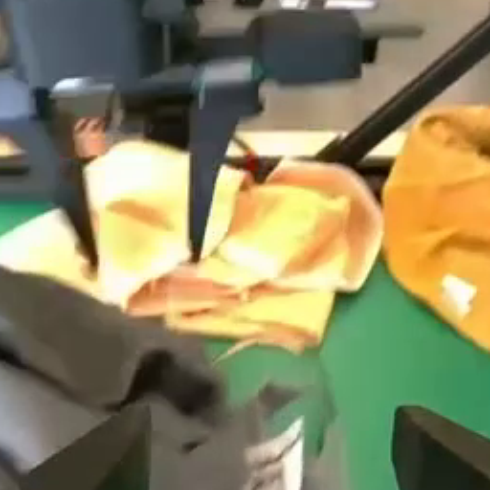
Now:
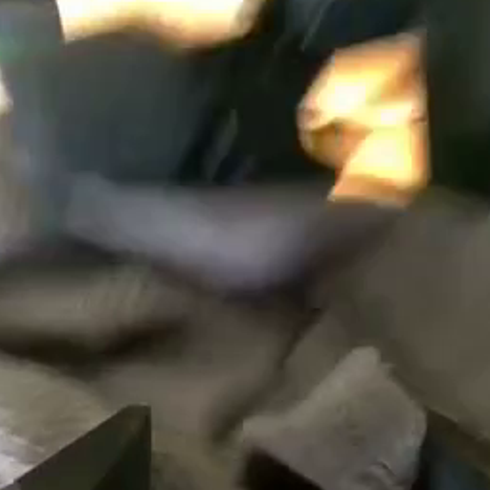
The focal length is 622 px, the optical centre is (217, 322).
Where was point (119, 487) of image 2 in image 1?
on the gripper
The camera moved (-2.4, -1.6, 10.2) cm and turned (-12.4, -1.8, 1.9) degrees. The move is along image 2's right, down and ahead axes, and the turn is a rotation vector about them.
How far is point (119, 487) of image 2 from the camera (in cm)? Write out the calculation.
Match in image 1: it moves with the camera, so can't triangulate
Depth by eye ≈ 8.3 cm
